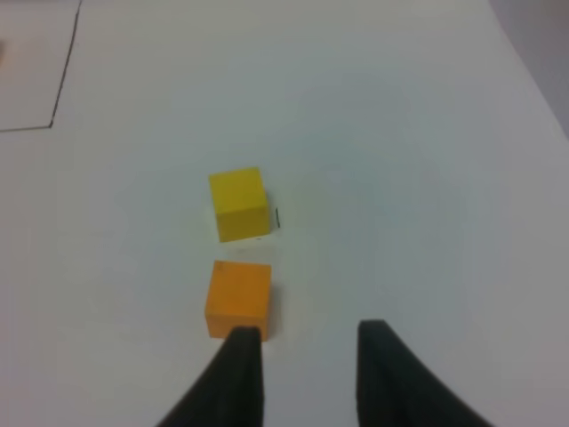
[request] Straight-line check: does the orange cube at [238, 298] lie within 51 centimeters of the fingertips?
1. Yes
2. No
[reply] 1. Yes
[request] In the picture, do the jaws of the gripper sit to the left or to the right of the yellow cube at [238, 205]?
1. left
2. right
[reply] 2. right
[request] Looking at the frame, which way is the yellow cube at [238, 205] from the orange cube at [238, 298], up or down?
1. down
2. up
[reply] 2. up
